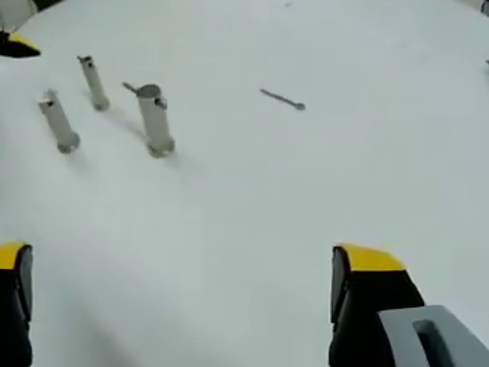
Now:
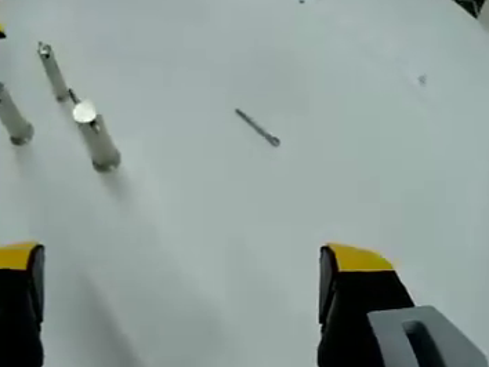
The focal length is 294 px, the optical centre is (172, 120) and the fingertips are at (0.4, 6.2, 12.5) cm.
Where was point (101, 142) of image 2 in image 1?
[161, 125]
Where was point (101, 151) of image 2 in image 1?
[159, 132]
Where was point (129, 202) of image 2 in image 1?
[191, 176]
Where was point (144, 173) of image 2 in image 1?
[197, 150]
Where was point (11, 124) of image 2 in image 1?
[59, 132]
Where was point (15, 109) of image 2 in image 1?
[64, 115]
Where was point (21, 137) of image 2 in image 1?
[68, 145]
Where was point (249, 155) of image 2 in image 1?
[282, 120]
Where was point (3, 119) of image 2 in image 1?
[52, 126]
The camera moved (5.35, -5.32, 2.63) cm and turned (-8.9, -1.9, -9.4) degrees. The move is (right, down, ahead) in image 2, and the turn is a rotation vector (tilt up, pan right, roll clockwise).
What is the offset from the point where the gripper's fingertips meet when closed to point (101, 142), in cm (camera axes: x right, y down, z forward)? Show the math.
Same point in image 1: (161, 125)
Lens distortion: small
Without the rotation = (161, 125) rotated by (8.9, 1.9, 9.4) degrees = (174, 78)
Parallax in x = 174 - 101 = 73 px
Pixels from centre = 174 - 172 = 2 px
Depth = (focal length × move right - pixels from centre × move ahead) / parallax = (294 × 5.35 - 2 × 2.63) / 73 = (1572.9 - 5.26) / 73 = 1567.64 / 73 = 21.5 cm
Right of the camera ≈ -5.3 cm
Down from the camera ≈ 1.7 cm
From the fingertips = (right, down, depth) - fingertips = (-5.3, 1.7, 21.5) - (0.4, 6.2, 12.5) = (-5.7, -4.5, 9.0) cm
Between the fingers? no
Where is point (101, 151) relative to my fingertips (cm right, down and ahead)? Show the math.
Same point in image 1: (159, 132)
Lens distortion: small
Without the rotation = (159, 132) rotated by (8.9, 1.9, 9.4) degrees = (171, 85)
Parallax in x = 171 - 101 = 70 px
Pixels from centre = 171 - 172 = -1 px
Depth = (focal length × move right - pixels from centre × move ahead) / parallax = (294 × 5.35 - (-1) × 2.63) / 70 = (1572.9 - (-2.63)) / 70 = 1575.53 / 70 = 22.5 cm
Right of the camera ≈ -5.6 cm
Down from the camera ≈ 2.4 cm
From the fingertips = (right, down, depth) - fingertips = (-5.6, 2.4, 22.5) - (0.4, 6.2, 12.5) = (-6.0, -3.8, 10.0) cm
Between the fingers? no
